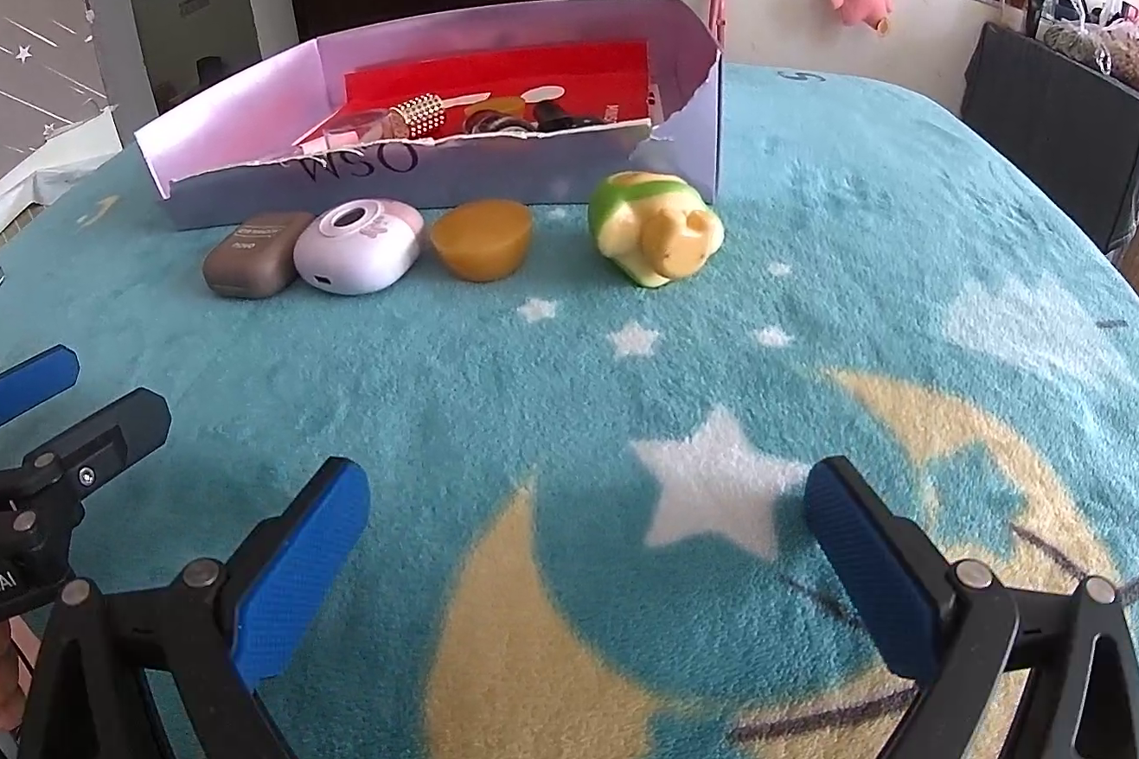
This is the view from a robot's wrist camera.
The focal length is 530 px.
depth to the green-hooded bear figurine: 6.3 inches
depth to the box @ (211, 152): 10.8 inches
width of the green-hooded bear figurine in scene: 1.7 inches
